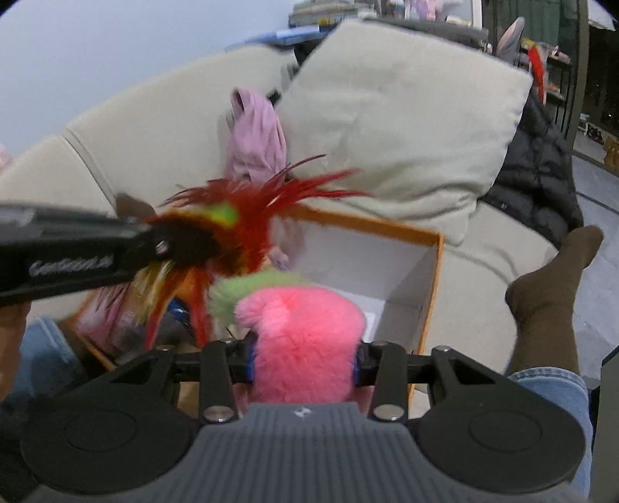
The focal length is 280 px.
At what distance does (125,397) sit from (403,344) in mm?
271

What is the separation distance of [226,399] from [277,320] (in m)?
0.050

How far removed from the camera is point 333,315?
11.3 centimetres

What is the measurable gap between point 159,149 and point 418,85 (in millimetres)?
444

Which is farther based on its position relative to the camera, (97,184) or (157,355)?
(97,184)

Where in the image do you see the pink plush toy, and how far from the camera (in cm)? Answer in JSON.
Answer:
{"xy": [305, 341], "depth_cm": 10.2}

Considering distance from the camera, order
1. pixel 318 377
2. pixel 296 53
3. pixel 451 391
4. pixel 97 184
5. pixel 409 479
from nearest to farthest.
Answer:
pixel 409 479 → pixel 451 391 → pixel 318 377 → pixel 97 184 → pixel 296 53

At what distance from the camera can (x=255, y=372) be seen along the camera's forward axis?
9.6 cm

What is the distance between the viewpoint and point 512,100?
33.9 centimetres

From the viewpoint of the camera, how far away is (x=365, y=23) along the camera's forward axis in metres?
0.455

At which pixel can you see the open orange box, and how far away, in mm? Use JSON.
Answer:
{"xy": [435, 279], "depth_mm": 204}

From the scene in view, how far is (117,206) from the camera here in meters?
0.377

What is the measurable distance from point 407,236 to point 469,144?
24.3 cm

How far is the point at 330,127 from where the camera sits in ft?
1.419

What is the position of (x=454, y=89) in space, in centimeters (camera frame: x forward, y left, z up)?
(36.0, -24.0, 28.2)

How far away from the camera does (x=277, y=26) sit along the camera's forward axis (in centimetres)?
80.2

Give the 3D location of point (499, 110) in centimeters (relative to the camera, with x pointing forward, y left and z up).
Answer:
(33.9, -31.1, 24.6)

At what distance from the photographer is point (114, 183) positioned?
374mm

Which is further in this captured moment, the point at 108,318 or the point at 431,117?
the point at 431,117
